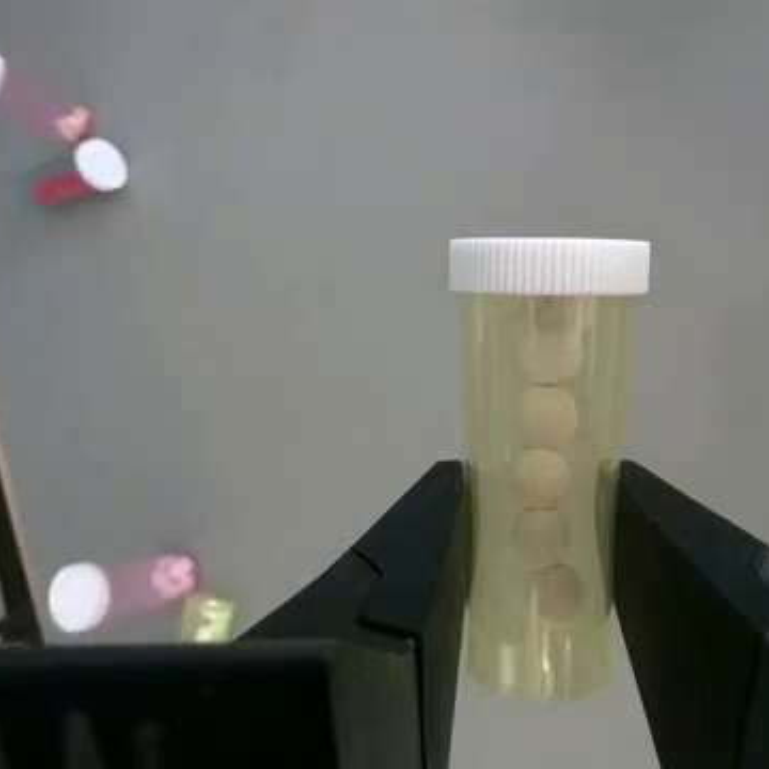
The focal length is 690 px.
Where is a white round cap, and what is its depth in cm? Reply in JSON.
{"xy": [77, 590], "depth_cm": 27.8}
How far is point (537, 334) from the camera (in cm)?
8.9
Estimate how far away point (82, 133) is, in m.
0.39
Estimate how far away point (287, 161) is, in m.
0.34
